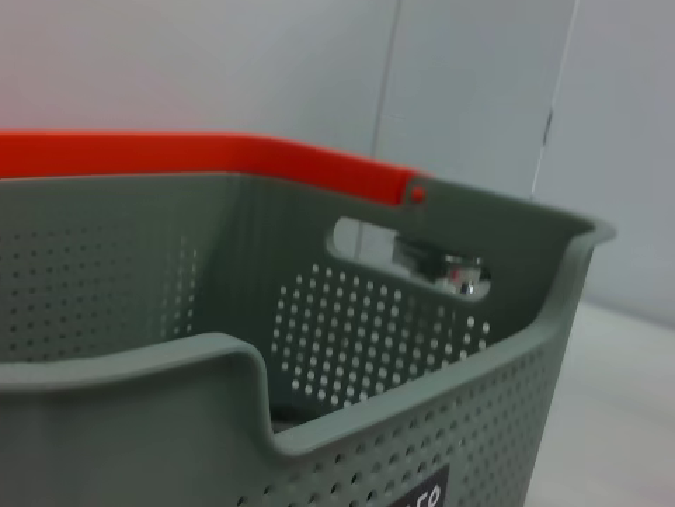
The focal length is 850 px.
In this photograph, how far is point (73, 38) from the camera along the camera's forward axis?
1.493 ft

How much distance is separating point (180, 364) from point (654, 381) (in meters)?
0.678

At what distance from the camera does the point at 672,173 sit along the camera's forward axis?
0.926 m

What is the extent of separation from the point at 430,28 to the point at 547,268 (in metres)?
0.348

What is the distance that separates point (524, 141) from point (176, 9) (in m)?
0.536

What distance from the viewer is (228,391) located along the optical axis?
8.02 inches

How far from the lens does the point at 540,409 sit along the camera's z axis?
0.408 m

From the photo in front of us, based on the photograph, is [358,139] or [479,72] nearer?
[358,139]

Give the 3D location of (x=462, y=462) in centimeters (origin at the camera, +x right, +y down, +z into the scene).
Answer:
(4.9, 8.2, 33.4)

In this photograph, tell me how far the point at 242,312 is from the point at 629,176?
566 mm

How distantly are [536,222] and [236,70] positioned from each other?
226mm

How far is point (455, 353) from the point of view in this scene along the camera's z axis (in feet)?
1.594

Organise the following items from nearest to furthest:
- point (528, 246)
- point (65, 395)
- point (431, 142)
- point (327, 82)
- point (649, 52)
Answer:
point (65, 395) < point (528, 246) < point (327, 82) < point (431, 142) < point (649, 52)

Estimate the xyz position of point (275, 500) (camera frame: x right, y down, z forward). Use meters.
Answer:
(-0.017, 0.070, 0.240)

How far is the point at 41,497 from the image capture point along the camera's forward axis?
180mm

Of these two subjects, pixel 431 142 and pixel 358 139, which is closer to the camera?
pixel 358 139

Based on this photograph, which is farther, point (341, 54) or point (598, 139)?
point (598, 139)

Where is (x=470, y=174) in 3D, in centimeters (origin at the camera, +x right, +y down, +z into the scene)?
(13.4, -7.9, 86.7)

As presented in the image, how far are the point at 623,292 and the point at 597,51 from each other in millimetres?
268

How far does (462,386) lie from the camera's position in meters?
0.313

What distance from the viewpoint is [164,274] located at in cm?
51.5

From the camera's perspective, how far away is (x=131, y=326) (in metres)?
0.505

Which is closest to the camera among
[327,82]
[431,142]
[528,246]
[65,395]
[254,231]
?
[65,395]
